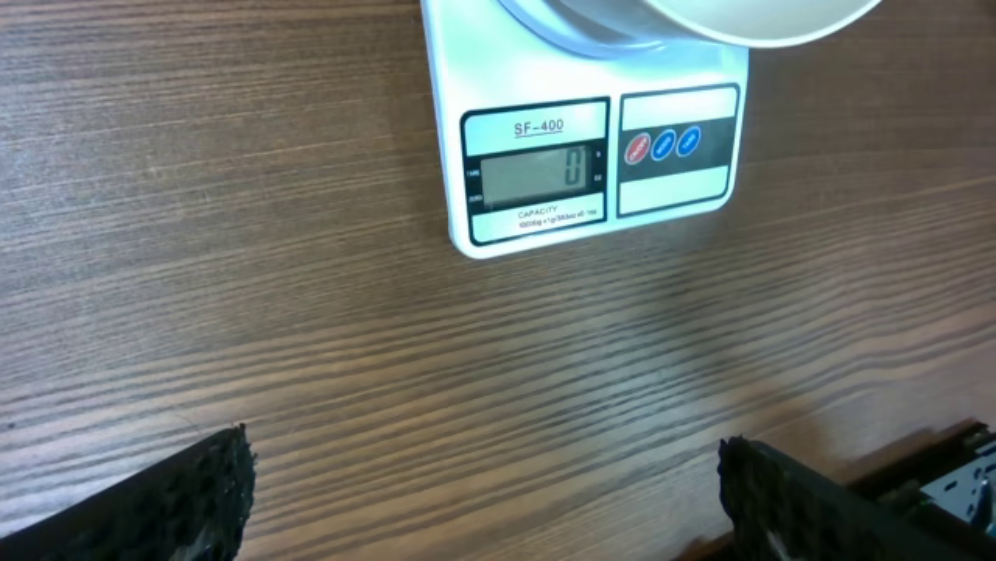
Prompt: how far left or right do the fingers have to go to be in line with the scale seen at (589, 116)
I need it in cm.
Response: right: 3.8 centimeters

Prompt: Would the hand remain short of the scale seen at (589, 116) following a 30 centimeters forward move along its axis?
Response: no

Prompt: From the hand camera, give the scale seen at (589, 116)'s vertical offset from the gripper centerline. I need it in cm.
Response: up: 4.1 centimeters

